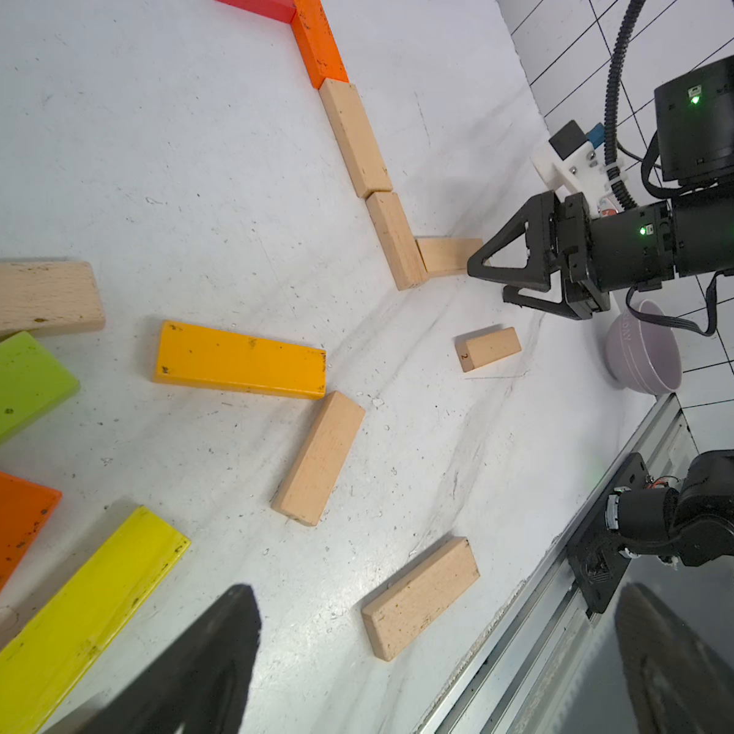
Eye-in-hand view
Query: How much should the end effector move right or left, up or down, and forward or back to get to the yellow block at (21, 686)?
A. 15.1 centimetres left, 8.0 centimetres up, 2.5 centimetres forward
B. 15.1 centimetres right, 8.0 centimetres up, 2.5 centimetres forward
C. 15.1 centimetres left, 8.0 centimetres down, 2.5 centimetres forward
D. 15.1 centimetres right, 8.0 centimetres down, 2.5 centimetres forward
Result: C. 15.1 centimetres left, 8.0 centimetres down, 2.5 centimetres forward
Query: What's the camera's distance to the natural wood block at (425, 592)?
A. 27.2 centimetres
B. 51.0 centimetres
Result: A. 27.2 centimetres
Query: To get my fingers lined up with the natural wood block at (425, 592), which way and how far do I move sideways?
Result: 0.1 centimetres left
